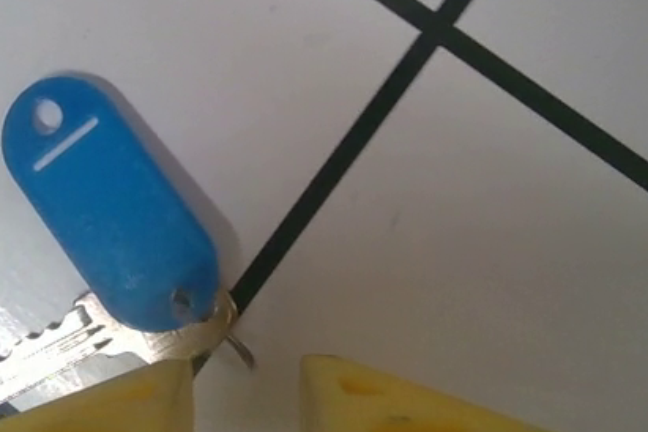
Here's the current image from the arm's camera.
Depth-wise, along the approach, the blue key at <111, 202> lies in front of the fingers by 2 cm.
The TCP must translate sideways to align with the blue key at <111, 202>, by 2 cm left.
